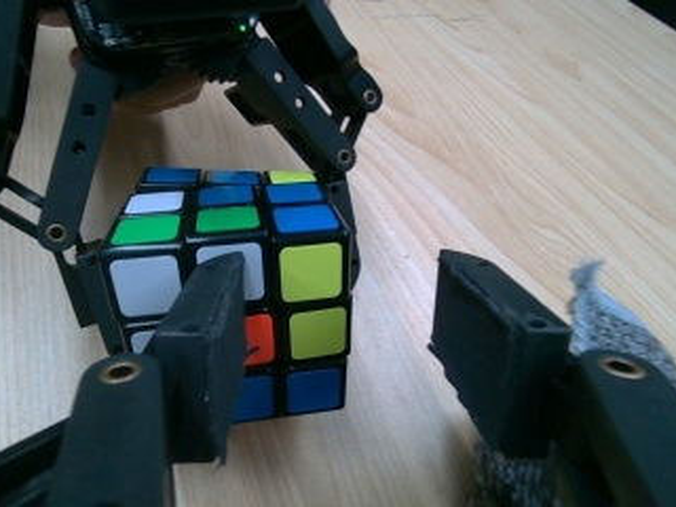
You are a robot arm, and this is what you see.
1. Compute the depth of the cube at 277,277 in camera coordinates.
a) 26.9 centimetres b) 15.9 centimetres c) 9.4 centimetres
c)
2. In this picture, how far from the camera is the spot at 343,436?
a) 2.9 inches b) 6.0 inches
b)
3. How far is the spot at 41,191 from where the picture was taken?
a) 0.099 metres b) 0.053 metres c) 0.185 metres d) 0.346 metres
c)
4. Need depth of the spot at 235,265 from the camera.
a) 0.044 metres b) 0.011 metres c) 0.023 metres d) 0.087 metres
d)
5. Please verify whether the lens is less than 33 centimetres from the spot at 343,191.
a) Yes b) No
a)
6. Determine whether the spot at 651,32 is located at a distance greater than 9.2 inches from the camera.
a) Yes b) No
a)
